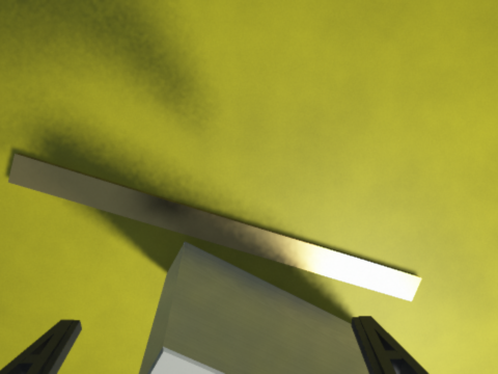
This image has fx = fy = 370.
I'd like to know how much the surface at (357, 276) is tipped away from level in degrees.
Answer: 0°
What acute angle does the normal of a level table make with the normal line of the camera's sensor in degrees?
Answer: 13°
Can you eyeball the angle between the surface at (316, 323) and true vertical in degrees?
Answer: 0°
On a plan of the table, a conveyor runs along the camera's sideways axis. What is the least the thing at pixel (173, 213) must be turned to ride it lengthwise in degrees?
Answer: 19°
